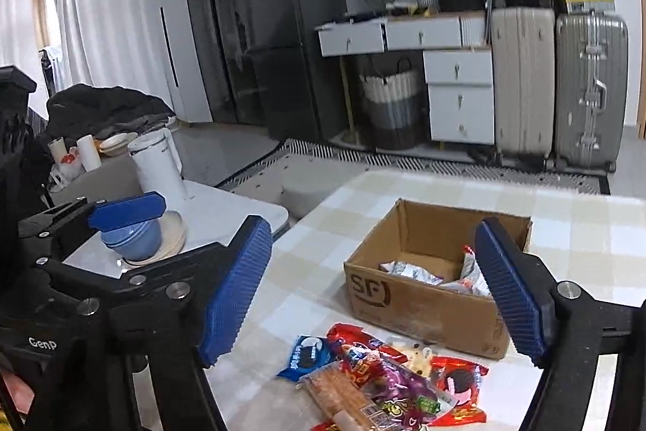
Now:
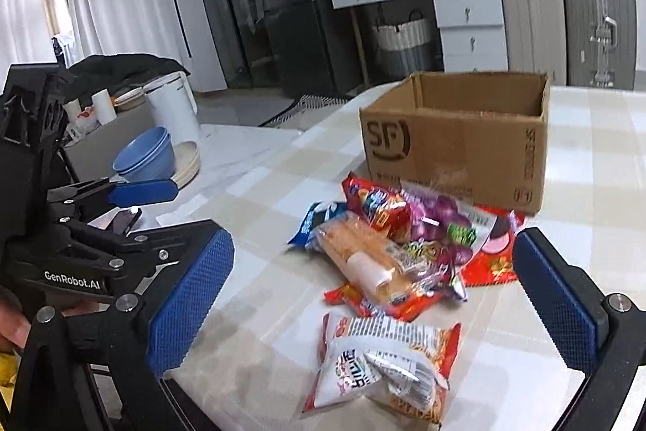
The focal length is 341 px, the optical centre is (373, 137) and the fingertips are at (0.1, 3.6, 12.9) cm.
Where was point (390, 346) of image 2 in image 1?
out of view
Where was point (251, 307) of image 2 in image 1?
[249, 427]
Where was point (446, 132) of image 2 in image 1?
[425, 298]
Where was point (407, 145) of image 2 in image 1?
[387, 299]
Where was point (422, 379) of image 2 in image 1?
out of view
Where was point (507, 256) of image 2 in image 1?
[468, 407]
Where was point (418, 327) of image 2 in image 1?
out of view
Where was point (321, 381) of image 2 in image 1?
out of view
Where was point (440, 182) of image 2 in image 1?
[417, 330]
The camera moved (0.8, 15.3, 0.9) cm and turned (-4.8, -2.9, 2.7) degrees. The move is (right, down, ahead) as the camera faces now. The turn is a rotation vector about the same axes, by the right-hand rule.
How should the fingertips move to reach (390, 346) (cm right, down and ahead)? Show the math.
Same point in image 1: out of view, so can't triangulate
Estimated depth ≈ 18.8 cm
Right of the camera ≈ 1.1 cm
Down from the camera ≈ 13.3 cm
Offset = (right, down, depth) - fingertips = (1.1, 13.3, 18.8) - (0.1, 3.6, 12.9) = (1.0, 9.7, 5.9) cm
Between the fingers? no
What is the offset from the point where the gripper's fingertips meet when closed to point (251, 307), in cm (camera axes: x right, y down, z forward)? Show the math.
Same point in image 1: (249, 427)
Lens distortion: too large to triangulate
Estimated depth ≈ 29.8 cm
Right of the camera ≈ -12.4 cm
Down from the camera ≈ 17.2 cm
Offset = (right, down, depth) - fingertips = (-12.4, 17.2, 29.8) - (0.1, 3.6, 12.9) = (-12.5, 13.6, 16.9) cm
Between the fingers? no
